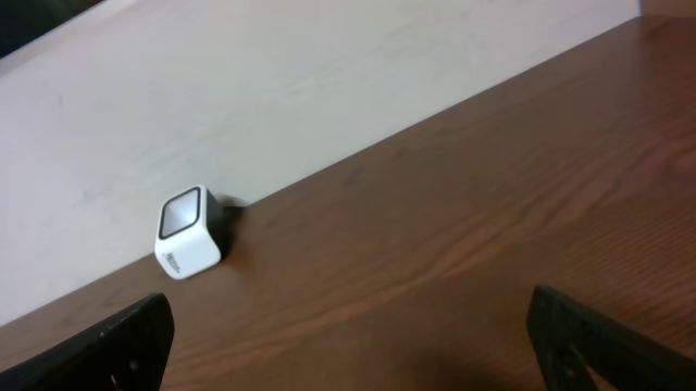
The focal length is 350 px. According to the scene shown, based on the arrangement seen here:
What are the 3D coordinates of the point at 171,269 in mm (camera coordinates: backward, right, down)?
(-502, -248, 109)

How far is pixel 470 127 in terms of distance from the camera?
20.12 inches

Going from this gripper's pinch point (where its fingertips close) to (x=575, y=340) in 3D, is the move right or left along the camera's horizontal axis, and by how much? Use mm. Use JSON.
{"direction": "right", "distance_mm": 51}

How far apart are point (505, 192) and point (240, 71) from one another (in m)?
0.401

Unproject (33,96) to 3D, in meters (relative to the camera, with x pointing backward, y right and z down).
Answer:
(-0.510, -0.455, -0.143)

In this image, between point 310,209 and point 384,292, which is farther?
point 310,209

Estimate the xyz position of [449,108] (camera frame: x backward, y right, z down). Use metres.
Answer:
(-0.592, 0.176, -0.145)

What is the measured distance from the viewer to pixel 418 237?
37.5 cm

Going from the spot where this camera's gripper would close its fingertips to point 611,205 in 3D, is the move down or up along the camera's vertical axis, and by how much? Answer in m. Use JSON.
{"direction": "up", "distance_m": 0.025}

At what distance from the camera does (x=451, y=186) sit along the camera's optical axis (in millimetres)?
422

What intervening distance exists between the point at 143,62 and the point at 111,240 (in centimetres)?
32.9

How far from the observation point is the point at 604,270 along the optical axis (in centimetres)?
25.5

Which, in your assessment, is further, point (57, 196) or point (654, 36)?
point (57, 196)

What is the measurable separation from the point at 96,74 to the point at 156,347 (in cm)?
56.6

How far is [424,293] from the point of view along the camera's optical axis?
31.1cm

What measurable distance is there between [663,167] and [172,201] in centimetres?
60.6

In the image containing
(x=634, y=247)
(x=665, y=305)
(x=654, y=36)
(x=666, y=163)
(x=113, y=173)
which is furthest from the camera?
(x=113, y=173)

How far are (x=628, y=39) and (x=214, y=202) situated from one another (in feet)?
2.197

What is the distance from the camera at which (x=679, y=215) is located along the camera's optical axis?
0.264 m

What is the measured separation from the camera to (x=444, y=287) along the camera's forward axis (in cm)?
30.8

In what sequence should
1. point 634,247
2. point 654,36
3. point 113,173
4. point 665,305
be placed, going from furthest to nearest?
point 113,173
point 654,36
point 634,247
point 665,305

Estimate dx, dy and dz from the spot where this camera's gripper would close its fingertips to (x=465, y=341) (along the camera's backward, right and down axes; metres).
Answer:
(-0.164, 0.090, 0.074)

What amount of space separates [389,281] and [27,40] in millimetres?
628

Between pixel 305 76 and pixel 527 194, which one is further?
pixel 305 76

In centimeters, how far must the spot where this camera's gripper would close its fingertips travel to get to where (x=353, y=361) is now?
21.8

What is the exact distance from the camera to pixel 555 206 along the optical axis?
0.324 m

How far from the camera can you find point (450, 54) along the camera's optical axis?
542 millimetres
